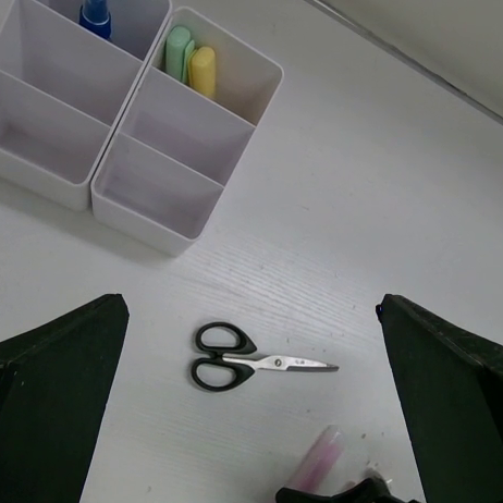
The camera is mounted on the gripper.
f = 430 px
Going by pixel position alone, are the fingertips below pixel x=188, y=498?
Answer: no
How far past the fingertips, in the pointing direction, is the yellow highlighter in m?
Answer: approximately 0.250 m
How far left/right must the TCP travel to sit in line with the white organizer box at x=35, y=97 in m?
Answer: 0.168 m left
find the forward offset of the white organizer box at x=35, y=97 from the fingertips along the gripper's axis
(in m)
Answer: approximately 0.208 m
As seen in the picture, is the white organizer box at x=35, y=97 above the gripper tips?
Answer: yes
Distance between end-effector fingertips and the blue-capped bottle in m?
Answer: approximately 0.276 m
